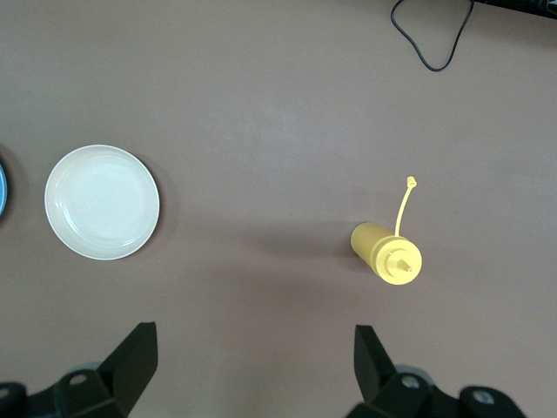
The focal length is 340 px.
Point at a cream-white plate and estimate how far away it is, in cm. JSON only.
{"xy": [101, 193], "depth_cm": 59.1}
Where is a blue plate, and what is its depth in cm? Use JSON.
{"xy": [3, 176], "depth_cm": 57.3}
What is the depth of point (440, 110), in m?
0.577
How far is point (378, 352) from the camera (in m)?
0.122
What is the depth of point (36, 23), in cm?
56.7
